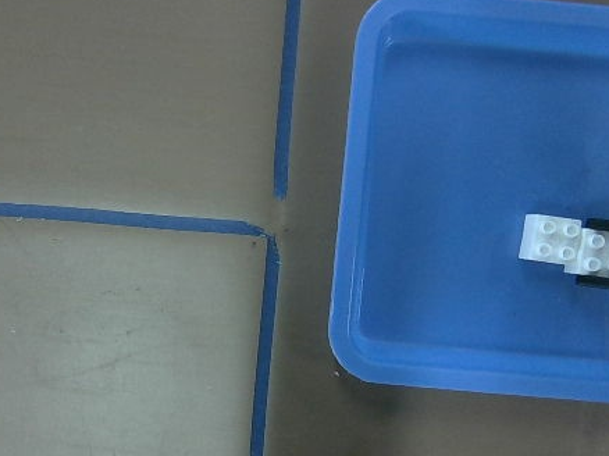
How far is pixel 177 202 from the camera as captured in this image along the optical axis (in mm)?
468

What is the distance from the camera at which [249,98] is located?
47.0 cm

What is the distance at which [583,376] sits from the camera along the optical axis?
0.474 metres

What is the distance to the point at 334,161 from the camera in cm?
47.5

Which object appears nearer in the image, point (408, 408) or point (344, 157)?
point (344, 157)

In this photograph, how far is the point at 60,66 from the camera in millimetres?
460

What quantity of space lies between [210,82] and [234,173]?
67 millimetres

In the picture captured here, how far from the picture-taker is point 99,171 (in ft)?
1.521

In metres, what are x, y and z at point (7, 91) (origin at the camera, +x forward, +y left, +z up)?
(0.458, 0.214, 0.099)

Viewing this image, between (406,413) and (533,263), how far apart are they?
0.473 feet

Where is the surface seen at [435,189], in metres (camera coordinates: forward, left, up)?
(0.479, -0.095, 0.027)

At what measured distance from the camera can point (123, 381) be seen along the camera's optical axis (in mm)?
467

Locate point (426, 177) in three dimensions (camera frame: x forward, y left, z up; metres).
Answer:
(0.479, -0.087, 0.036)

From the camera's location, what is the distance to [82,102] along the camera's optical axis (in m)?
0.462

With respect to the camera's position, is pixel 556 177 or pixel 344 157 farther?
pixel 556 177

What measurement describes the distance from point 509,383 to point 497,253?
0.093 meters

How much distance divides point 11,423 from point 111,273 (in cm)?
13.8

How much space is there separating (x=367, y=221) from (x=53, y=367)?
0.257 meters

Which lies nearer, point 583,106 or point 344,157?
point 344,157

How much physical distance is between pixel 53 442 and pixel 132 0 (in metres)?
0.330

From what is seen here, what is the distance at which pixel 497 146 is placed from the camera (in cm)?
48.2
